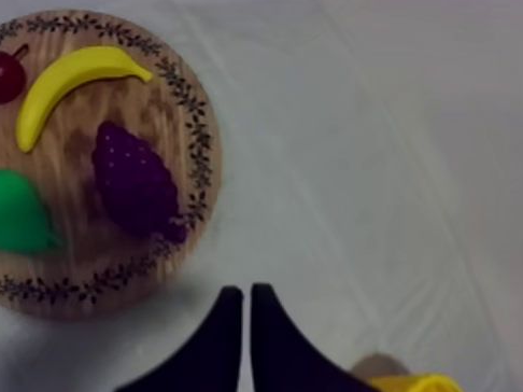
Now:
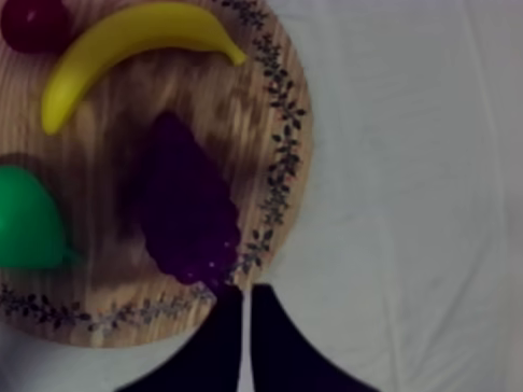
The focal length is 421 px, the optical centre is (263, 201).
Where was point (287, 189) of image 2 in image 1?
[207, 158]
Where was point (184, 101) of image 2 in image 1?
[116, 115]
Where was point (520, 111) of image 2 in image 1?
[385, 65]
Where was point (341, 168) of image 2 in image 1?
[246, 139]
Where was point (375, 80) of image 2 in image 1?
[254, 72]
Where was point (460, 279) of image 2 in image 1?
[386, 211]
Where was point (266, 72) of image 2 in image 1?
[169, 83]
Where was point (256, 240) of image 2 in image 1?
[194, 201]
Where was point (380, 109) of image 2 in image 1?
[264, 91]
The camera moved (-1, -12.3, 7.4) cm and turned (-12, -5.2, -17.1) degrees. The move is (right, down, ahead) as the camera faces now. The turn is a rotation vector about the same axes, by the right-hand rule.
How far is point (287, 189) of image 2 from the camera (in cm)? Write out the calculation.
Match in image 1: (207, 158)
Lens distortion: small
With the camera's turn undone = (207, 158) rotated by (12, 5.2, 17.1) degrees = (273, 58)
Shift in y = 58 − 189 = -131 px
Pixels from centre = 58 − 201 = -143 px
Depth = (focal length × move down − pixels from centre × move ahead) ÷ shift = (421 × (-12.3) − (-143) × 7.4) ÷ (-131) = (-5178.3 − (-1058.2)) ÷ (-131) = -4120.1 ÷ (-131) = 31.5 cm
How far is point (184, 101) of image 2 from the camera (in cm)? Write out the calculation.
Match in image 1: (116, 115)
Lens distortion: too large to triangulate
Estimated depth ≈ 28.6 cm
